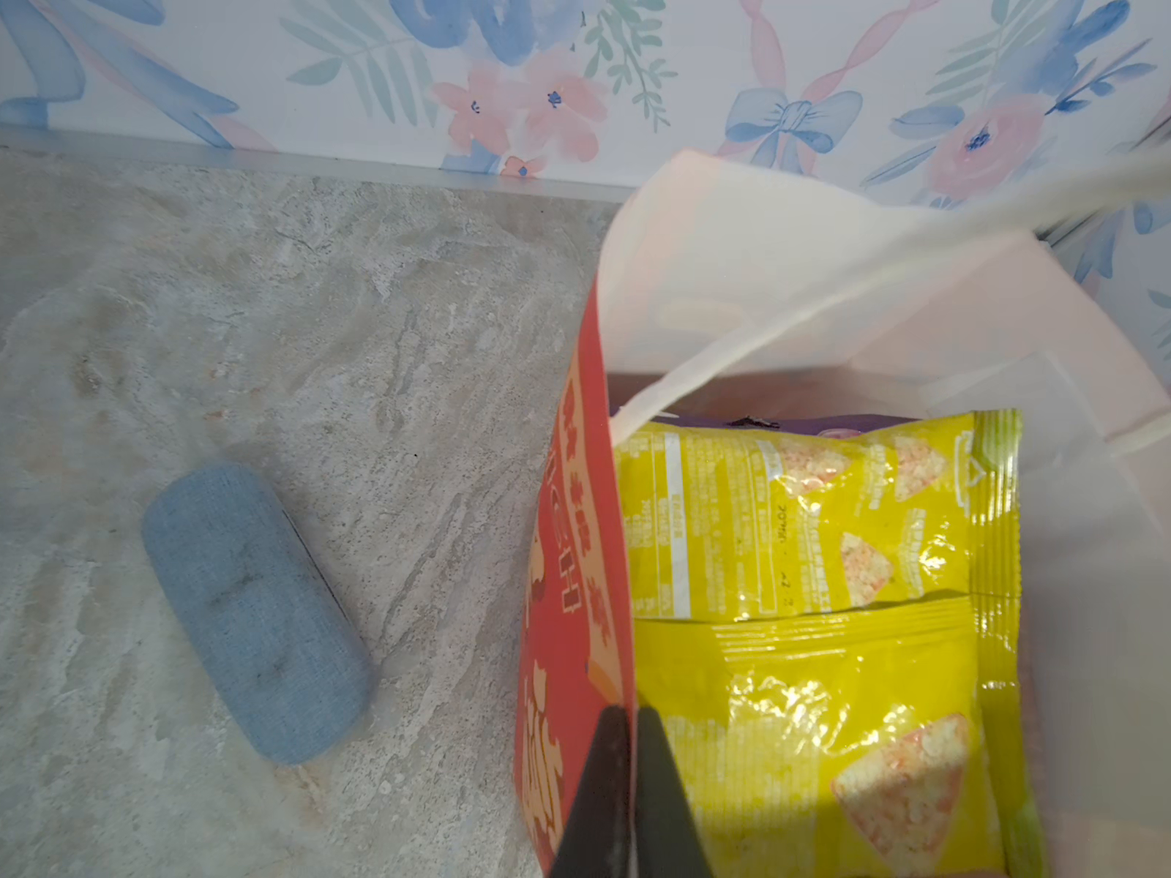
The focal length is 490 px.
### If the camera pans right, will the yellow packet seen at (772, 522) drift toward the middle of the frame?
yes

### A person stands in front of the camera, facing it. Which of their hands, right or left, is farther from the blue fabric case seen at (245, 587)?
left

